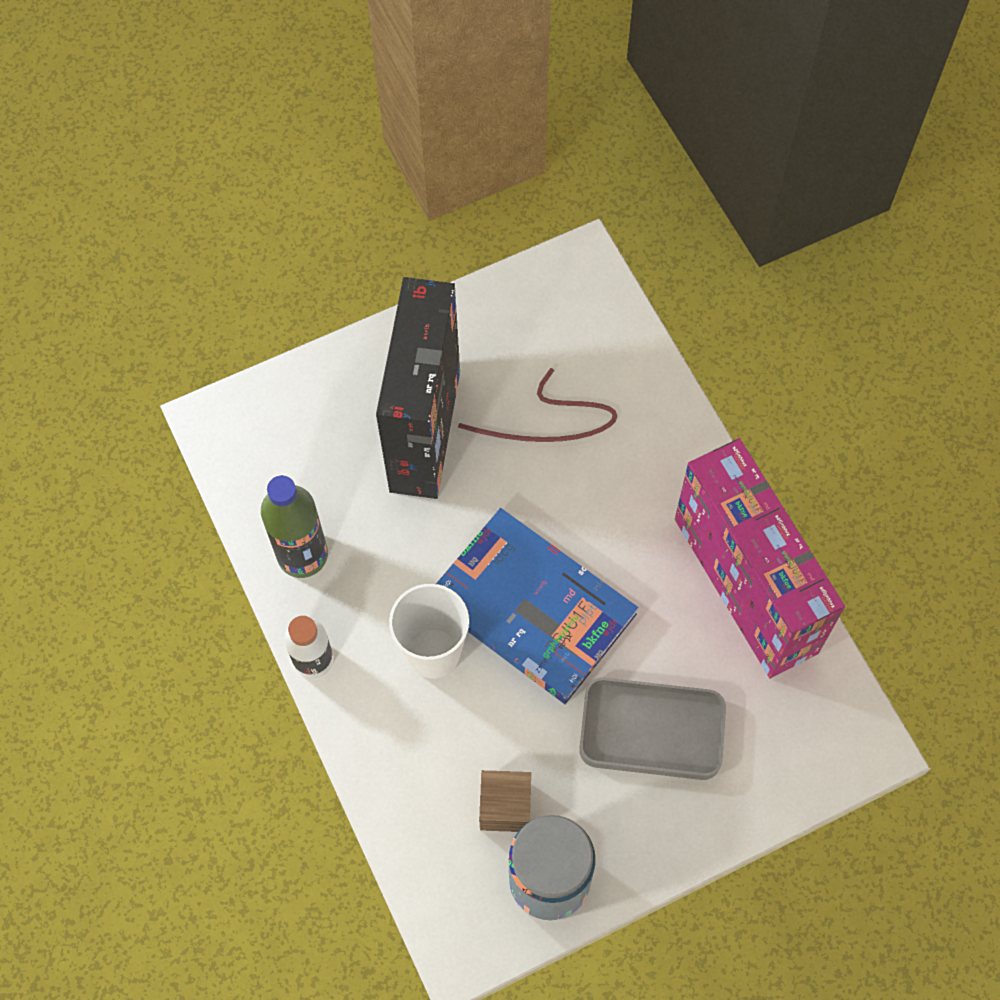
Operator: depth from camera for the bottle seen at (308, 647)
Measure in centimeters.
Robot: 177
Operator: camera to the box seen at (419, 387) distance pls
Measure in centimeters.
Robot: 175
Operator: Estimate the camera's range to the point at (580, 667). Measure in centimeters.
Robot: 182
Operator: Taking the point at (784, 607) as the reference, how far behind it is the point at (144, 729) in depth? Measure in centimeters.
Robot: 107
